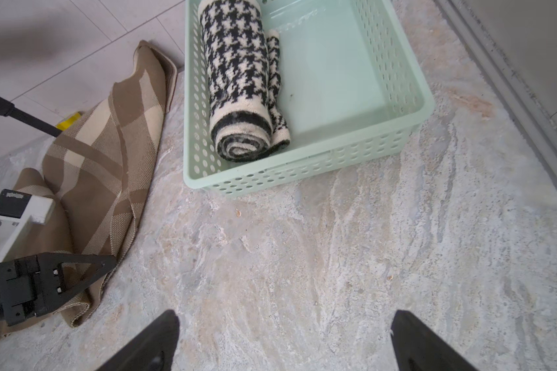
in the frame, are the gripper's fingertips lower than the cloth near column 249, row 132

yes

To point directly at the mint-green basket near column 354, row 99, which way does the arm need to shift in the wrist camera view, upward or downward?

up

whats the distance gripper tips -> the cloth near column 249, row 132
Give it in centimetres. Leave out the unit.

20.8

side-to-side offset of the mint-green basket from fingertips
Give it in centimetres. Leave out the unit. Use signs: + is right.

9.1

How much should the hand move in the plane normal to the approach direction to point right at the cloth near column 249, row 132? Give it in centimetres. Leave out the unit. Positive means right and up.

[-4.7, 2.7]

